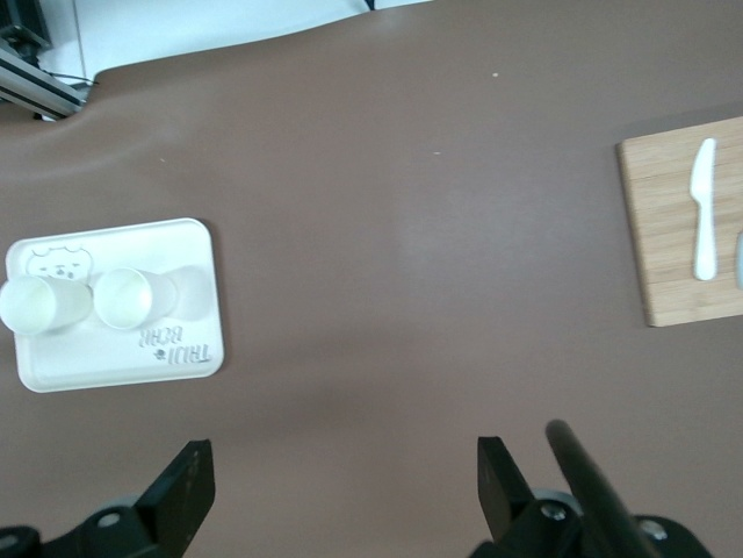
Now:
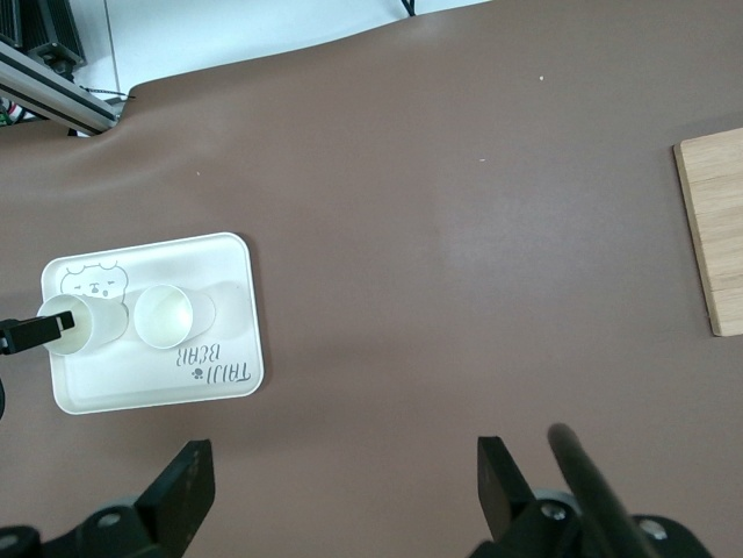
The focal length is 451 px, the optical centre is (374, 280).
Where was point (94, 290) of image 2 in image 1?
[59, 271]
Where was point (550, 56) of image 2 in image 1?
[504, 54]
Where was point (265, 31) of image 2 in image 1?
[230, 21]
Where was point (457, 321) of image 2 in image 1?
[410, 308]
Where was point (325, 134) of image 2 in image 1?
[286, 124]
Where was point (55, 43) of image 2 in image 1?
[18, 26]
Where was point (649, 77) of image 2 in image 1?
[597, 77]
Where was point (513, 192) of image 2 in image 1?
[466, 185]
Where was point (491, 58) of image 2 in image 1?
[448, 54]
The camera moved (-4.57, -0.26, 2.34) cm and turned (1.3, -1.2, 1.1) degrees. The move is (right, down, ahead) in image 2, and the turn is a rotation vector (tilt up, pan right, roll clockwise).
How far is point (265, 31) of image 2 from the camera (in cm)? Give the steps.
In image 1: (230, 21)
Lens distortion: small
With the camera's turn undone = (230, 21) rotated by (-1.3, 1.2, -1.1) degrees = (237, 39)
Shift in x = 237 - 265 = -28 px
Pixels from centre = 237 - 374 = -137 px
Depth = (focal length × move right - pixels from centre × move ahead) / shift = (451 × (-4.57) - (-137) × 2.34) / (-28) = (-2061.07 - (-320.58)) / (-28) = -1740.49 / (-28) = 62.2 cm
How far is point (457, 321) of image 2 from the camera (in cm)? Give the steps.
In image 1: (410, 308)
Lens distortion: small
With the camera's turn undone = (410, 308) rotated by (-1.3, 1.2, -1.1) degrees = (420, 318)
Shift in x = 420 - 457 = -37 px
Pixels from centre = 420 - 374 = 46 px
Depth = (focal length × move right - pixels from centre × move ahead) / shift = (451 × (-4.57) - 46 × 2.34) / (-37) = (-2061.07 - 107.64) / (-37) = -2168.71 / (-37) = 58.6 cm
